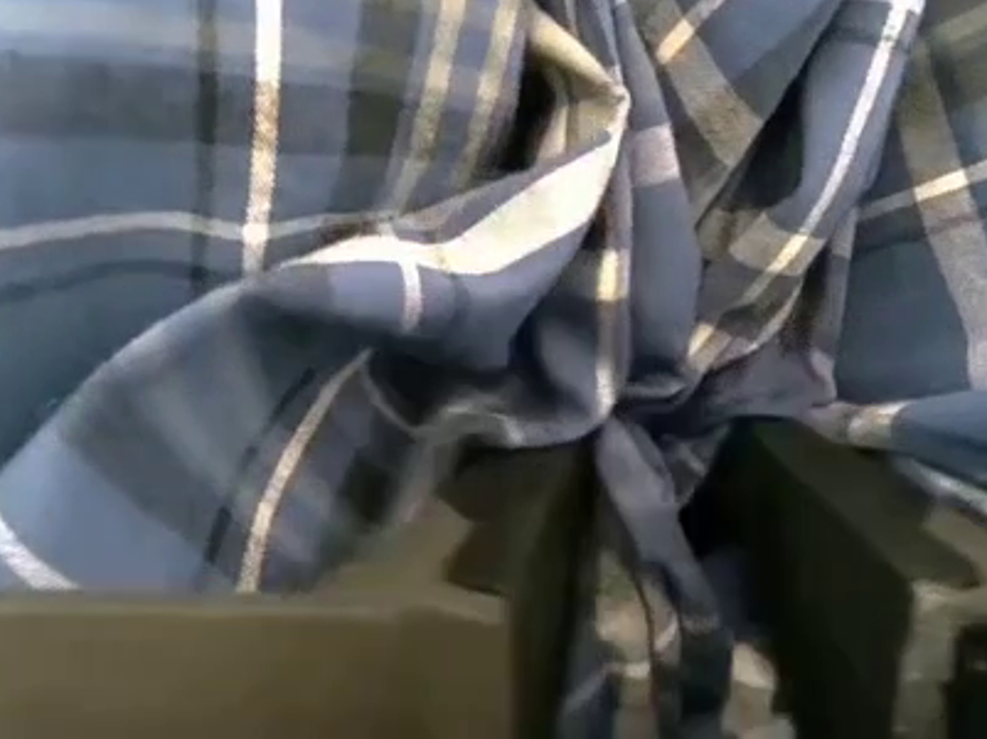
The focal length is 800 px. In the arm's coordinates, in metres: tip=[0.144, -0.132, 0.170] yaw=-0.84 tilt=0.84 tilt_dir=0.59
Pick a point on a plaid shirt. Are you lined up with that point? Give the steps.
Plaid shirt: pixel (582, 188)
Spot straight below the gripper: (636, 441)
Gap right in the picture ≈ -0.013 m
Gap up in the picture ≈ 0.013 m
Picture right, in the arm's axes = (cos(yaw), sin(yaw)) = (cos(-0.84), sin(-0.84)) = (0.667, -0.745)
Picture up, in the arm's axes = (-sin(yaw), cos(yaw)) = (0.745, 0.667)
Move = gap right * picture right + gap up * picture up = -0.013 * (0.667, -0.745) + 0.013 * (0.745, 0.667) = (0.001, 0.018) m
Target = tip + move = (0.144, -0.132) + (0.001, 0.018) = (0.145, -0.114) m
Length of the move = sqrt(0.001^2 + 0.018^2) = 0.018 m
Lined up (within 0.02 m)? 0.018 < 0.02, so yes
